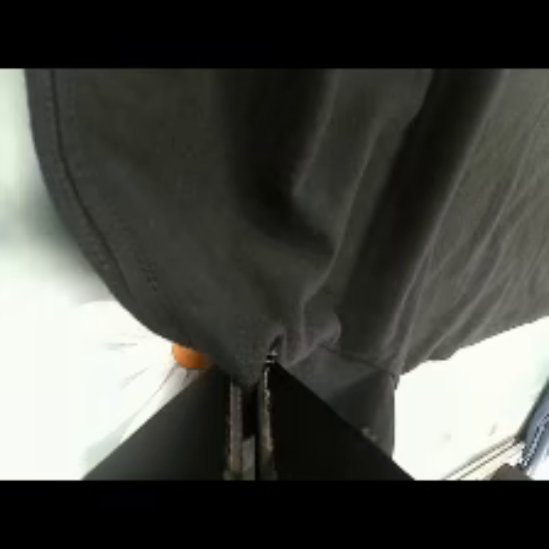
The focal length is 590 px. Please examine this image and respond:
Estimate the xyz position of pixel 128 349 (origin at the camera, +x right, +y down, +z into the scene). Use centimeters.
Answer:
(-4.2, 2.2, 19.5)

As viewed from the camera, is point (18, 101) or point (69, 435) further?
point (69, 435)

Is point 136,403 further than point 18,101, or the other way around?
point 136,403

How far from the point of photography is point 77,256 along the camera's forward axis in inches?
6.51

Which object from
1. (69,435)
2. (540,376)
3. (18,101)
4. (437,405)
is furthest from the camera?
(540,376)

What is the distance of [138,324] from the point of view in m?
0.19

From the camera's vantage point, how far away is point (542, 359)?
61.6 centimetres

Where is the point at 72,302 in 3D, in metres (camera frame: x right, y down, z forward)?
(-0.053, 0.005, 0.171)

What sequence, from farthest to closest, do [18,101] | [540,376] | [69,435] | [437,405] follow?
[540,376] → [437,405] → [69,435] → [18,101]

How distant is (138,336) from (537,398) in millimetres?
620

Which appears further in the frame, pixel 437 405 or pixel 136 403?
pixel 437 405

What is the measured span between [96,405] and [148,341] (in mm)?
27

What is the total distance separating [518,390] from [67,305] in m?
0.55

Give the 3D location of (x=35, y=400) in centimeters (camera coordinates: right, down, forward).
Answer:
(-6.6, 3.5, 17.7)

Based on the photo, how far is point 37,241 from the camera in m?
0.15

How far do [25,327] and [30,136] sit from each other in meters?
0.05

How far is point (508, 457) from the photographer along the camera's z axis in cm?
69.9

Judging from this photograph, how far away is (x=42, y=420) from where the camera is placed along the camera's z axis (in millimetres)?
182

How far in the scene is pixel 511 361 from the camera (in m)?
0.53

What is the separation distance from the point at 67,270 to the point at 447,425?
396 millimetres

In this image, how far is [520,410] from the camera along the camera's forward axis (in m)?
0.65

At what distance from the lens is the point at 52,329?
171mm
